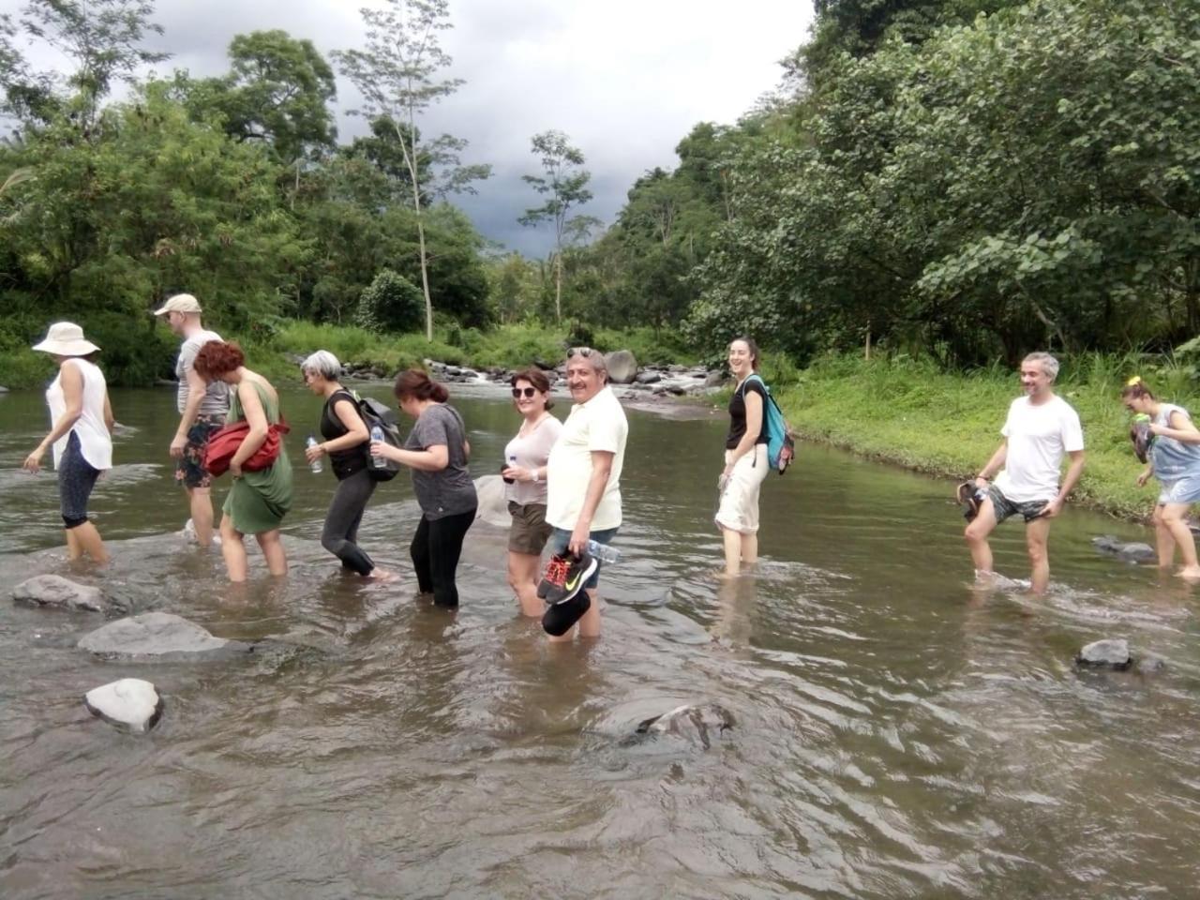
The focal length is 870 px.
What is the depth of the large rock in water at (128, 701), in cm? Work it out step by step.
Edges: (85, 704), (163, 704)
Physical size ≈ 35.9 cm
Size in pixels = 163 − 85 = 78 px
Distance from the camera = focal length × physical size / size in pixels = 870 × 35.9 / 78 = 400.4 cm
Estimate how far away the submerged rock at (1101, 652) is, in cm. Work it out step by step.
Edges: (1078, 653), (1133, 658)
Physical size ≈ 32.3 cm
Size in pixels = √((1133 − 1078)² + (658 − 653)²) = 55 px
Distance from the camera = focal length × physical size / size in pixels = 870 × 32.3 / 55 = 510.9 cm
